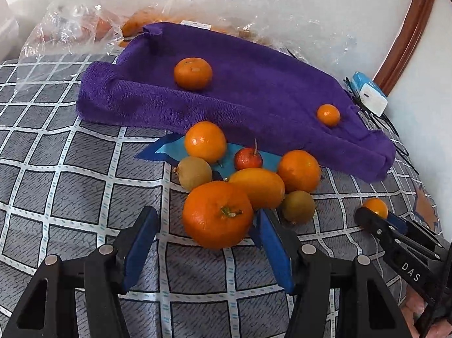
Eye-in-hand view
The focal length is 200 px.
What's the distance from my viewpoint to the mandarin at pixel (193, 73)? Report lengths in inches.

It's 7.4 in away.

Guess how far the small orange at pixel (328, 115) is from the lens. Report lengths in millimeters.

224 mm, roughly.

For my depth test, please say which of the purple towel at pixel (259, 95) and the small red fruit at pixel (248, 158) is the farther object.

The purple towel, I'd say.

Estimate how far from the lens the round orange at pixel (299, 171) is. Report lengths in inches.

It's roughly 5.7 in from the lens.

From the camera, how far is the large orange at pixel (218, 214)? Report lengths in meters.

0.102 m from the camera.

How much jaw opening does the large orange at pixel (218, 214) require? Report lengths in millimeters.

40 mm, roughly.

